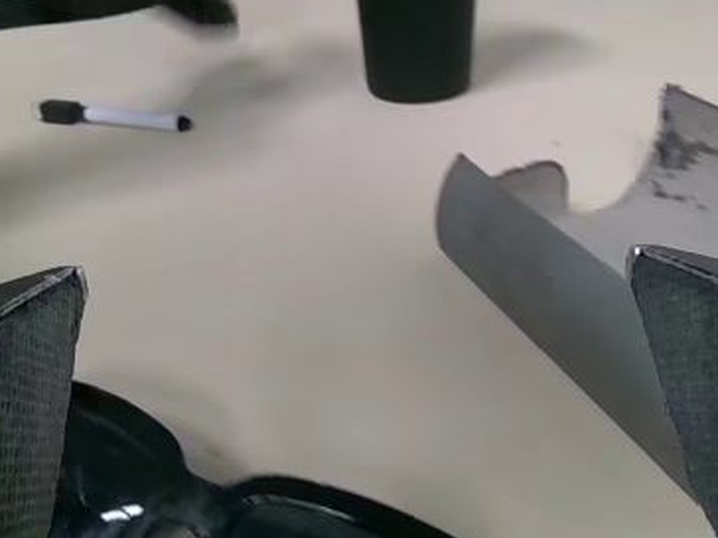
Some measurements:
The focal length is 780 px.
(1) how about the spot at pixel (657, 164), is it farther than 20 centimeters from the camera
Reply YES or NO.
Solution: YES
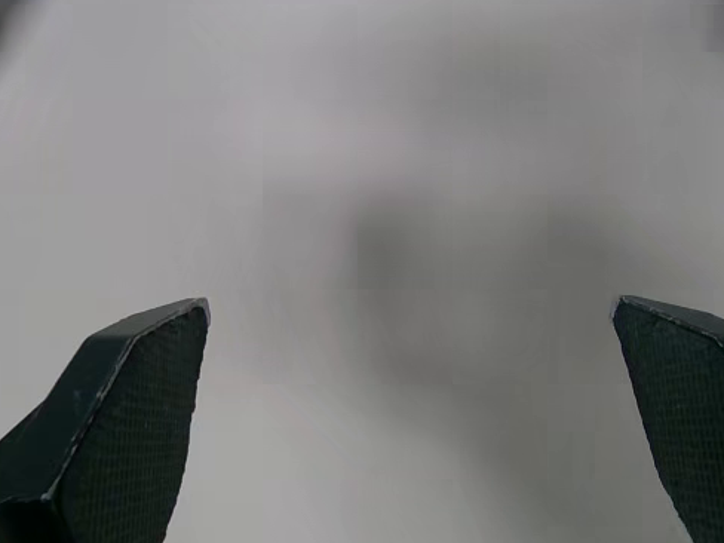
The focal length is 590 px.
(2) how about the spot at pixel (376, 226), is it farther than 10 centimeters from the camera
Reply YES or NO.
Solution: YES
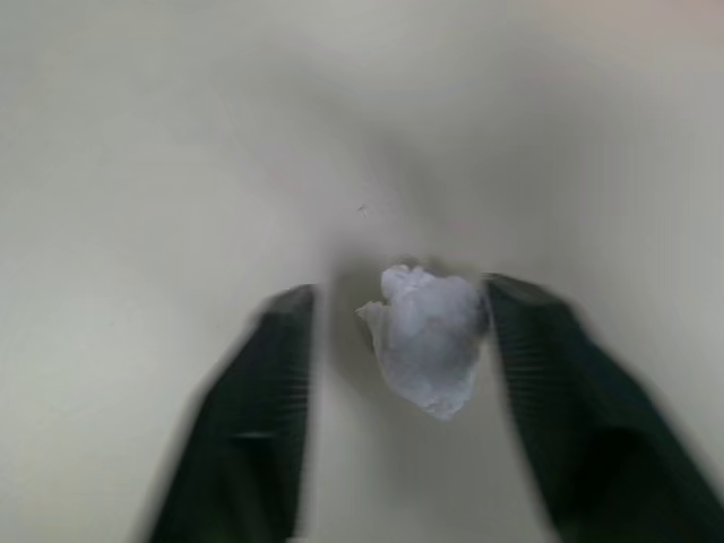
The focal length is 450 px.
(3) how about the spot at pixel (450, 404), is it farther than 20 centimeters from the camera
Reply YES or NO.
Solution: NO
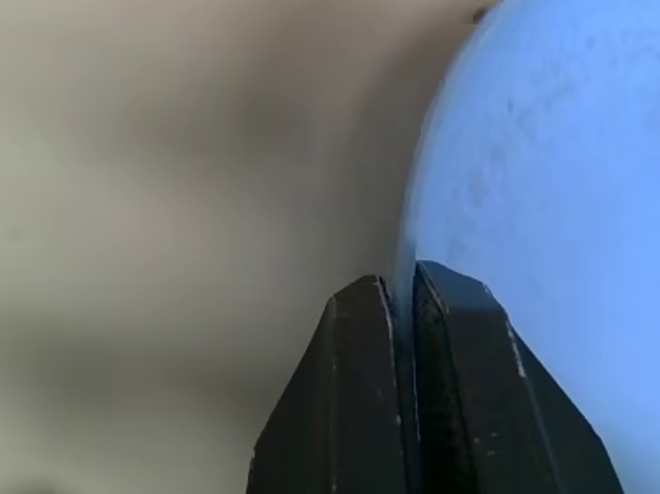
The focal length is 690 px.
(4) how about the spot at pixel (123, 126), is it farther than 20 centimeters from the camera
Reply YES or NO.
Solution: NO
